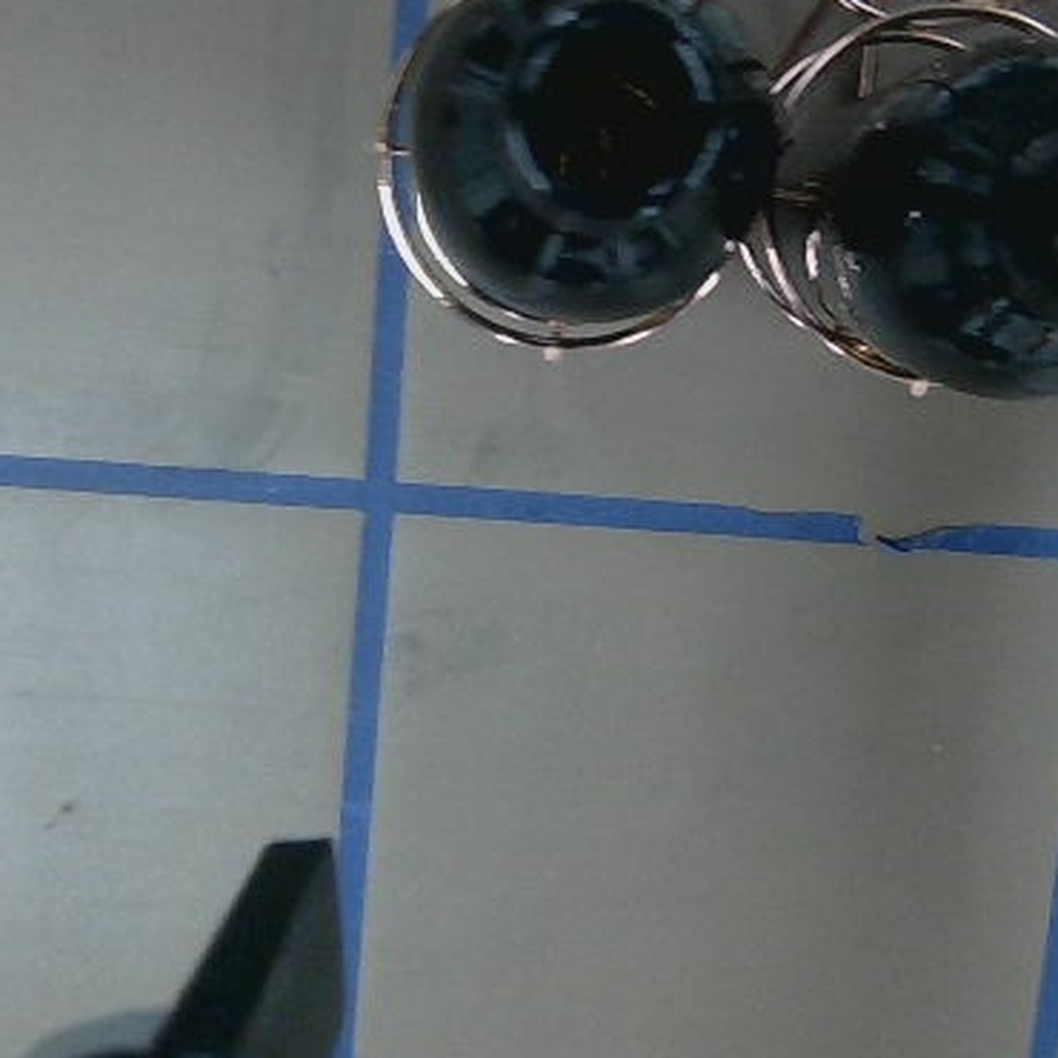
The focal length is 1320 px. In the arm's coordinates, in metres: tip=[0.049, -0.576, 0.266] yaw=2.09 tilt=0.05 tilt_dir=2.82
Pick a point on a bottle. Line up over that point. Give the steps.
Bottle: at (925, 241)
Going straight down, the gripper lands at: (644, 506)
Gap right in the picture ≈ 0.046 m
Gap up in the picture ≈ 0.078 m
Picture right, in the arm's axes = (cos(yaw), sin(yaw)) = (cos(2.09), sin(2.09)) = (-0.496, 0.868)
Picture up, in the arm's axes = (-sin(yaw), cos(yaw)) = (-0.868, -0.496)
Move = gap right × picture right + gap up × picture up = 0.046 × (-0.496, 0.868) + 0.078 × (-0.868, -0.496) = (-0.091, 0.001) m
Goal = tip + move = (0.049, -0.576) + (-0.091, 0.001) = (-0.042, -0.575) m
Length of the move = √((-0.091)² + 0.001²) = 0.091 m
Lined up before moving (within 0.02 m)? 0.091 ≥ 0.02, so no
